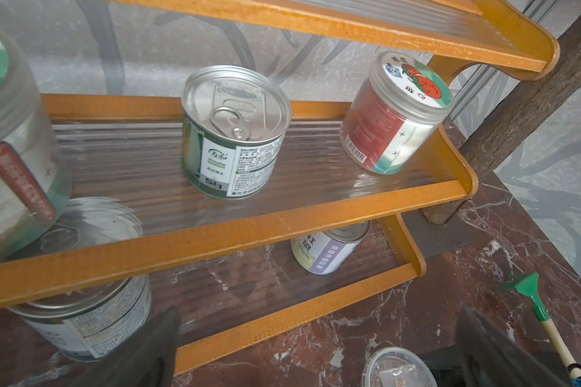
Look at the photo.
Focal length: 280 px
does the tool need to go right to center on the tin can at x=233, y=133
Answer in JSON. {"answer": false}
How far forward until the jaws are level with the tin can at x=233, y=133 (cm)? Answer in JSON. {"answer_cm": 10.9}
